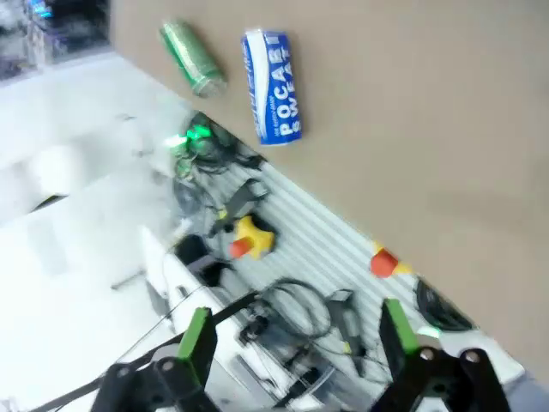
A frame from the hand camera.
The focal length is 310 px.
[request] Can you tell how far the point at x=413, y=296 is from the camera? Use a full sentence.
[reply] The distance between the lens and the point at x=413, y=296 is 43.9 cm.
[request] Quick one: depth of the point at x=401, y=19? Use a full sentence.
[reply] The estimated depth of the point at x=401, y=19 from the camera is 19.0 cm.
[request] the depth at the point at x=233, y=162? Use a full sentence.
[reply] The estimated depth of the point at x=233, y=162 from the camera is 60.0 cm.
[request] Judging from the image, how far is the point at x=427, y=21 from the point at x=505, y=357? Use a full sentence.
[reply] The segment joining the point at x=427, y=21 and the point at x=505, y=357 has a length of 48.9 cm.
